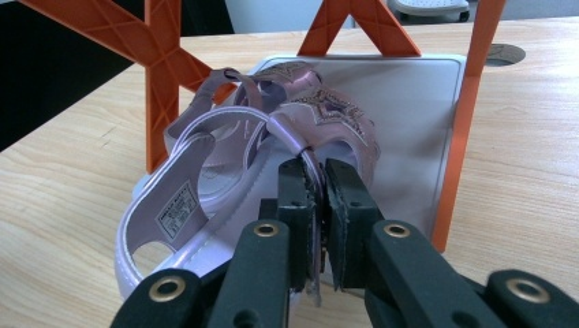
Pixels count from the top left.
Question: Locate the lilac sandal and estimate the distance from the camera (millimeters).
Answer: (x=178, y=205), 142 millimetres

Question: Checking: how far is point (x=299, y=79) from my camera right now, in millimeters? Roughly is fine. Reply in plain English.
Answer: The depth is 233 millimetres.

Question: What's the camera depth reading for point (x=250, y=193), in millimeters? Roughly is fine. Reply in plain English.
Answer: Roughly 156 millimetres.

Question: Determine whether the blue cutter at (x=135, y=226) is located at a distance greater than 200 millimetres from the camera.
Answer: I don't see any blue cutter in this image.

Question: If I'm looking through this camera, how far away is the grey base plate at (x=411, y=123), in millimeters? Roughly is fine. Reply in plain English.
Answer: Its depth is about 238 millimetres.

